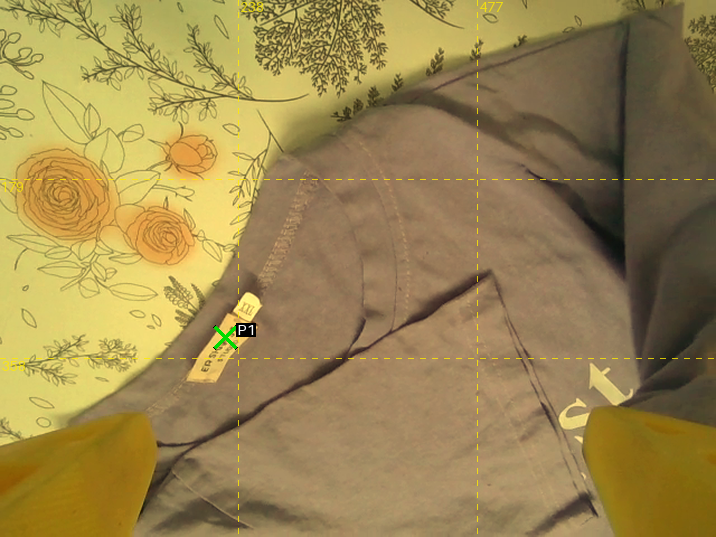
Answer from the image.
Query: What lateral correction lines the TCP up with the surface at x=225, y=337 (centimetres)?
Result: left by 6.8 cm
